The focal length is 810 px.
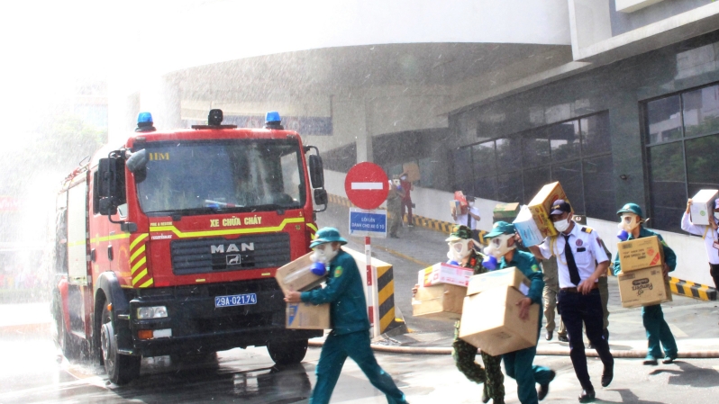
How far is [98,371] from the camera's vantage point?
11.1 meters

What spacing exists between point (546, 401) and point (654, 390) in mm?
937

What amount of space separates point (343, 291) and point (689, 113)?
1311cm

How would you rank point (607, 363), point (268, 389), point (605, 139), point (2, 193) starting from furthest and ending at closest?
1. point (2, 193)
2. point (605, 139)
3. point (268, 389)
4. point (607, 363)

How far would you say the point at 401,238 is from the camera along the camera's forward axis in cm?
2354

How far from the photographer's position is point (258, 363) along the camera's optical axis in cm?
1088

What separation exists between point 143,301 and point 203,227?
3.24 ft

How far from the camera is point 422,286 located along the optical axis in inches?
251

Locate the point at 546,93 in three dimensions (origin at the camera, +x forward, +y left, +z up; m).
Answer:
(21.79, -5.10, 2.98)

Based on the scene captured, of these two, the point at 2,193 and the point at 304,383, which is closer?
the point at 304,383

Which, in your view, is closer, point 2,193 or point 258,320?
point 258,320

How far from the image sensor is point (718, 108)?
16086 millimetres

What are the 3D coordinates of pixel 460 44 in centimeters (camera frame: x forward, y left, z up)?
(2012, -254, 396)

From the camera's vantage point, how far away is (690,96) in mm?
16815

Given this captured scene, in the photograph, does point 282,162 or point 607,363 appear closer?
point 607,363

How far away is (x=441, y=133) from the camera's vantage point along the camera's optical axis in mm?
27457

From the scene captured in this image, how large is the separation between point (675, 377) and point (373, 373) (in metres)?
2.92

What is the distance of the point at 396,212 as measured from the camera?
23900 millimetres

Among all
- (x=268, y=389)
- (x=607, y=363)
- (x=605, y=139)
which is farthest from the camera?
(x=605, y=139)

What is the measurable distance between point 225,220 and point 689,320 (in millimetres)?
6544

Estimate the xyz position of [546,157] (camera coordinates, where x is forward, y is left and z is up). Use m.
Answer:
(22.27, -5.21, 1.23)

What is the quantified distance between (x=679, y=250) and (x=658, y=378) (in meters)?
8.97

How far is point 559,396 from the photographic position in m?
6.80
